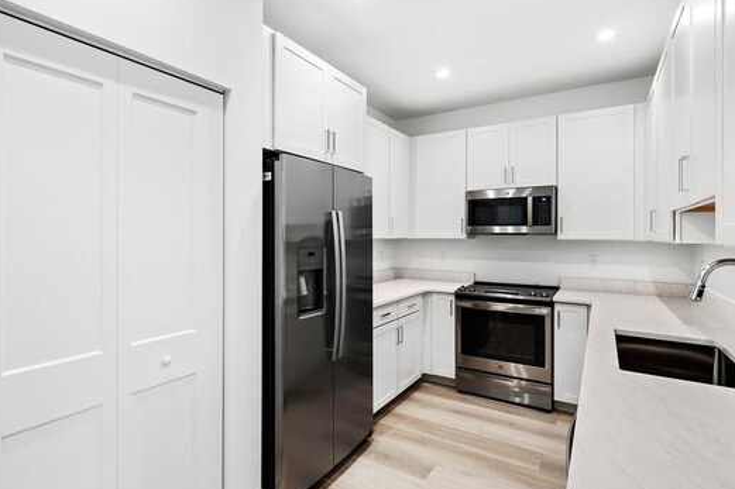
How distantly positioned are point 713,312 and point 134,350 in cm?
316

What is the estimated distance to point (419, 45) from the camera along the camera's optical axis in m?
2.80

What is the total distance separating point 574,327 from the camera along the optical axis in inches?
125

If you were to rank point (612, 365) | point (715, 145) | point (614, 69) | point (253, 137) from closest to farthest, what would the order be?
point (715, 145)
point (612, 365)
point (253, 137)
point (614, 69)

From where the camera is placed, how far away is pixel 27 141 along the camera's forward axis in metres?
1.15

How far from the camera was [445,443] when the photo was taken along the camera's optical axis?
2.74 meters

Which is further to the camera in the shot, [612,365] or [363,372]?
[363,372]

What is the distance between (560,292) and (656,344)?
5.17 feet

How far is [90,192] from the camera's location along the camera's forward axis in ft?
4.27

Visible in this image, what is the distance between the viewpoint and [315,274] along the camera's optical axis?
2.18 meters

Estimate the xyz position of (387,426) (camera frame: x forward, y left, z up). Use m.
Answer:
(2.97, -0.14, -1.35)

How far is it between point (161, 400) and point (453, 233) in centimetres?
303

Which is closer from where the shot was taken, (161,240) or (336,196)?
(161,240)

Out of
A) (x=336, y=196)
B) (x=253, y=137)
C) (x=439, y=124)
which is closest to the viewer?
(x=253, y=137)

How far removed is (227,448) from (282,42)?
2.01 meters

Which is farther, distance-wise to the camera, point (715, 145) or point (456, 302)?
point (456, 302)

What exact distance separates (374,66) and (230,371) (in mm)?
2542

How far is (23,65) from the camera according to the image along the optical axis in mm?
1132

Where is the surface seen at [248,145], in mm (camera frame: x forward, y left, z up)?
(1842, 569, 473)

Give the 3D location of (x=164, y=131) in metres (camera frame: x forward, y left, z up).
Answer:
(1.52, 0.81, 0.45)

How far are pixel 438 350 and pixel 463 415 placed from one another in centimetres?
66

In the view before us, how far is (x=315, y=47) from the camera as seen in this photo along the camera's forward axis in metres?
2.83

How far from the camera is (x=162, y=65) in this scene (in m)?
1.48
